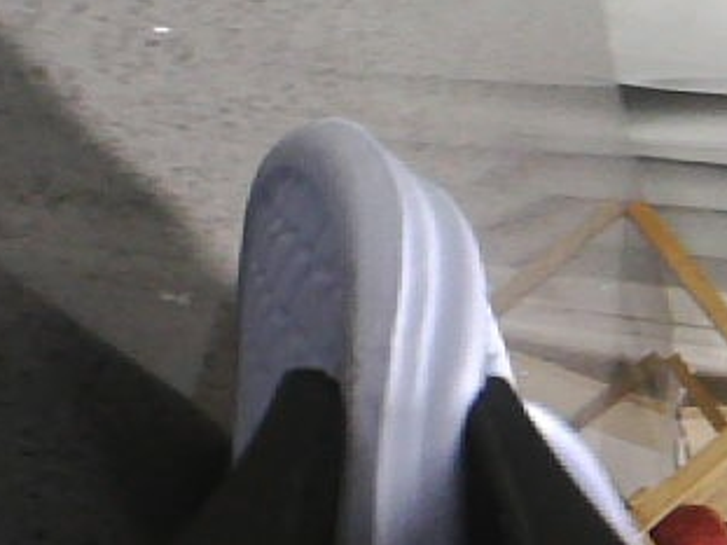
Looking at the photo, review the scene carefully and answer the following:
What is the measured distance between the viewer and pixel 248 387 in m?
0.183

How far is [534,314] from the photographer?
2.165 ft

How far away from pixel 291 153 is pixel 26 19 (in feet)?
0.313

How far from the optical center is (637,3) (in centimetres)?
78.4

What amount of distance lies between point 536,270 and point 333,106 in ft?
1.079

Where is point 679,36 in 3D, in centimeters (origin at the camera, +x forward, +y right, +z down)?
(80.4, 22.5, -16.8)

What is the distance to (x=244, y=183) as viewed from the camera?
30.1 cm

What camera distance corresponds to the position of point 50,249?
8.96 inches

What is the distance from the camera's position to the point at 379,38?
0.380 meters

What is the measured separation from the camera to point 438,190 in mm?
123

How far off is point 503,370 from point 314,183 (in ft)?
0.103

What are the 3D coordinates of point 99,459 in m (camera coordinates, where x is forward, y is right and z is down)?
(0.255, -0.056, 0.039)

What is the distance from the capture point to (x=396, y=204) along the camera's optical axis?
117mm

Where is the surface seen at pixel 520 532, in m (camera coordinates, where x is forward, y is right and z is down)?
(0.086, 0.011, 0.019)

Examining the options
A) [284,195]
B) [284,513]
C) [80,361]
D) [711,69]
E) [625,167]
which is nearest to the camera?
[284,513]

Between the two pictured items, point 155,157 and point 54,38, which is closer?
point 54,38

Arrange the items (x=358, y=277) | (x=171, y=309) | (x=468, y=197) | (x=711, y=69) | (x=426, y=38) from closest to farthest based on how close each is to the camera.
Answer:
(x=358, y=277) < (x=171, y=309) < (x=426, y=38) < (x=468, y=197) < (x=711, y=69)

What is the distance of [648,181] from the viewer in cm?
106.5

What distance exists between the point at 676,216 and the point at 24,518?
96.7cm

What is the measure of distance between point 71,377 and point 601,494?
0.437ft

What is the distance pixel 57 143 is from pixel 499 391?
141 millimetres

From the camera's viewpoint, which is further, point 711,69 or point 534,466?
point 711,69

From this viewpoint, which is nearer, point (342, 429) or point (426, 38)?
point (342, 429)
